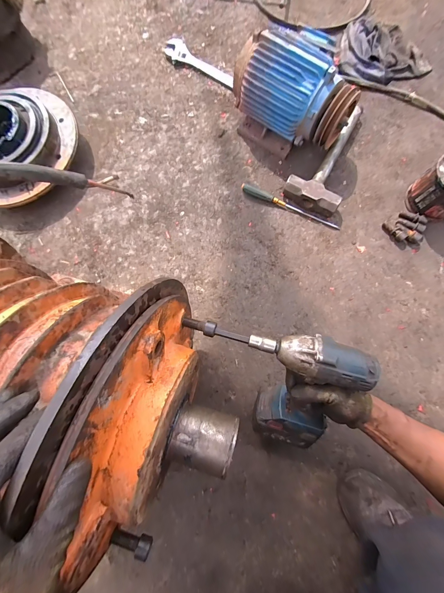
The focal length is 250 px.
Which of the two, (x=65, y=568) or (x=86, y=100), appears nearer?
(x=65, y=568)

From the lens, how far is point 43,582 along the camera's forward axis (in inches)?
5.92

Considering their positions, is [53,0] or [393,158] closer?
[393,158]

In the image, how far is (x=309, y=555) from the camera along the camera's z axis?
1.547ft

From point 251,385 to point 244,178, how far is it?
0.516 m

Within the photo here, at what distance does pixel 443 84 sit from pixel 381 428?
931 millimetres

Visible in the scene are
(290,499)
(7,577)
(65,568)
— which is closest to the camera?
(7,577)

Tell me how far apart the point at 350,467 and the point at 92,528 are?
1.563 feet

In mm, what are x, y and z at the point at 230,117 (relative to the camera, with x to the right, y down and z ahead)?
(23, -505, 695)

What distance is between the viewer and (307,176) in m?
0.665

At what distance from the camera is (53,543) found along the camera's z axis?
0.159m

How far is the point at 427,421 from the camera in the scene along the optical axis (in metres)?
0.513

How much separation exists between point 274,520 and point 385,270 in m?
0.582

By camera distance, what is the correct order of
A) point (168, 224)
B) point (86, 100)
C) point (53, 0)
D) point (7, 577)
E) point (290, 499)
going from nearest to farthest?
point (7, 577) → point (290, 499) → point (168, 224) → point (86, 100) → point (53, 0)

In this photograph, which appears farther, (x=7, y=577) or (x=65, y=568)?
(x=65, y=568)

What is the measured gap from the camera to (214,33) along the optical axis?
753mm

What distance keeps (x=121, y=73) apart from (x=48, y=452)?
98.8cm

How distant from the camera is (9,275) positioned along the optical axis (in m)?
0.327

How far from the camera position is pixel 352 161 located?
64.9cm

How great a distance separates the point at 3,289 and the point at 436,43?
1.233 metres

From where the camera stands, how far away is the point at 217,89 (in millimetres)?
716

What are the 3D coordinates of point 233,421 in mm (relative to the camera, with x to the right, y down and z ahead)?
(16, 168, 331)

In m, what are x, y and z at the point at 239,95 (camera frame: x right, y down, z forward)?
(0.042, -0.493, 0.604)
